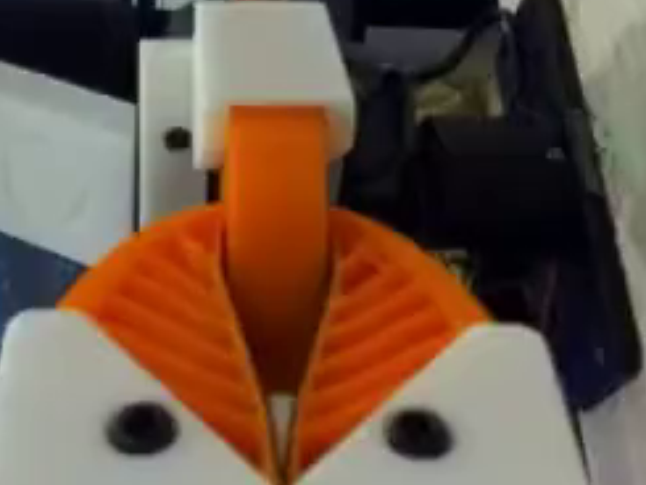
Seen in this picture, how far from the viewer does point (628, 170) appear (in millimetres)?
405

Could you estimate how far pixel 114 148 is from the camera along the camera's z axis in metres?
0.292

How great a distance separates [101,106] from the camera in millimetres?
301

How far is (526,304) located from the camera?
476 mm

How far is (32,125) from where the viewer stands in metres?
0.299

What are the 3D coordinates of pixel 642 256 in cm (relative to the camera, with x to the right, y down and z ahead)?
(12.6, 0.5, 39.6)

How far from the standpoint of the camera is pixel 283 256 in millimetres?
150

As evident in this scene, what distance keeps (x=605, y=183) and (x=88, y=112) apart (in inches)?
9.23

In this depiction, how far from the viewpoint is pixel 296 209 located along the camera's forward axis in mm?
149

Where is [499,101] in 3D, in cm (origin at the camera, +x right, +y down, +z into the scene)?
(9.4, -7.6, 52.1)

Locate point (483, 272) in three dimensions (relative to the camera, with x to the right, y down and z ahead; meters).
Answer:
(0.077, 0.014, 0.473)

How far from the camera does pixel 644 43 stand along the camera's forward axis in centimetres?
39.0

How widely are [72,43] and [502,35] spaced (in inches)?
9.93

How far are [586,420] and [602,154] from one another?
0.119m

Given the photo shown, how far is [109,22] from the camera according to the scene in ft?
1.115
